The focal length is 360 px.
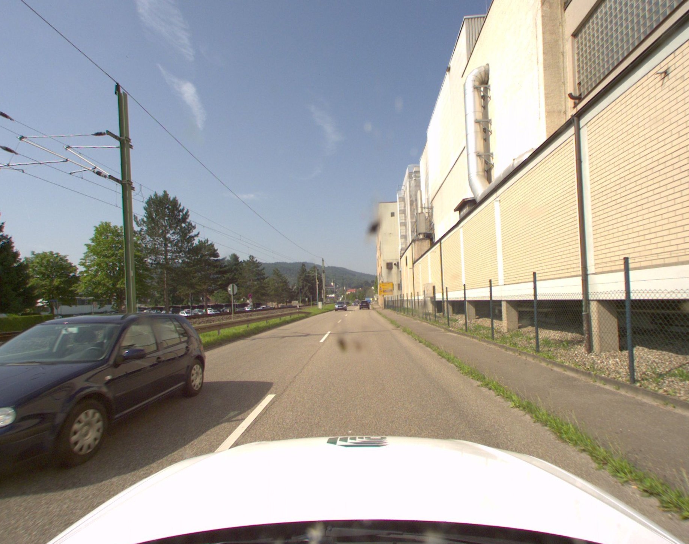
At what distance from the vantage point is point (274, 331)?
64.3ft

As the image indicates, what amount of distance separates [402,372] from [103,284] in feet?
140

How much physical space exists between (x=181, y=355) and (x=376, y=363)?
4.75 m

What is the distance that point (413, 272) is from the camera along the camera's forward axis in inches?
1481

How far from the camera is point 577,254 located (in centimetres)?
779

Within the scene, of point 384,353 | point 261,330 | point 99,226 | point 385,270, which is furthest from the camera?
point 385,270

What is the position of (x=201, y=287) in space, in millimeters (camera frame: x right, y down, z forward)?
(-22363, 2587, 57752)

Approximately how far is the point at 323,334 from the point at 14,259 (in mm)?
33447

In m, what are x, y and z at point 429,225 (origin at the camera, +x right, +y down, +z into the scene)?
(8.99, -4.75, 38.46)

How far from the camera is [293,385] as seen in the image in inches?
260

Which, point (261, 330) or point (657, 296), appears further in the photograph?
point (261, 330)

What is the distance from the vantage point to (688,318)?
8.08 meters

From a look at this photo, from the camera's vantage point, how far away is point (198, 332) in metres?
6.58

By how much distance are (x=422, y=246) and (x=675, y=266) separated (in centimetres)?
3076

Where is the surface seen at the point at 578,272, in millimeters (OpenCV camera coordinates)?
(5075, 33, 7806)

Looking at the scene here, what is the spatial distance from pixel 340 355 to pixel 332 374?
288 centimetres

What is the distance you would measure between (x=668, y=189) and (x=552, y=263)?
3.63 meters

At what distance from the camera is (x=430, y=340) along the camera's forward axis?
12.6 m

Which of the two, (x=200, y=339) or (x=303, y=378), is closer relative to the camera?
(x=200, y=339)

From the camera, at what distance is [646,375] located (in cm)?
519

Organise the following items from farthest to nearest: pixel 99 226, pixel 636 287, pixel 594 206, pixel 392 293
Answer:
pixel 392 293
pixel 99 226
pixel 594 206
pixel 636 287

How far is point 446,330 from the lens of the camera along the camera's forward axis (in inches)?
629

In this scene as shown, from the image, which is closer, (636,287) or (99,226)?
(636,287)
